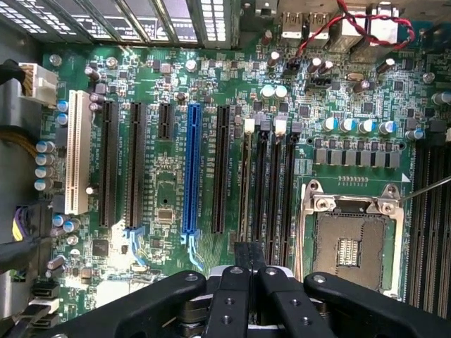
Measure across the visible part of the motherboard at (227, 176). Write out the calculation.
True size ≈ 26.8 cm
Endpoints: (38, 183), (415, 170)
Apparent size = √((415 - 38)² + (183 - 170)²) = 377 px
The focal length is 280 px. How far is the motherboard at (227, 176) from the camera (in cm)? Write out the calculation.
Distance from the camera = focal length · true size / apparent size = 280 · 26.8 / 377 = 19.9 cm
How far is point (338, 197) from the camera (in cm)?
19.6
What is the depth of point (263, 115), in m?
0.194
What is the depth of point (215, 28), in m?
0.169
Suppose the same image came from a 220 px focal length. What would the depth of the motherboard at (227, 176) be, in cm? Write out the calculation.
Distance from the camera = focal length · true size / apparent size = 220 · 26.8 / 377 = 15.6 cm
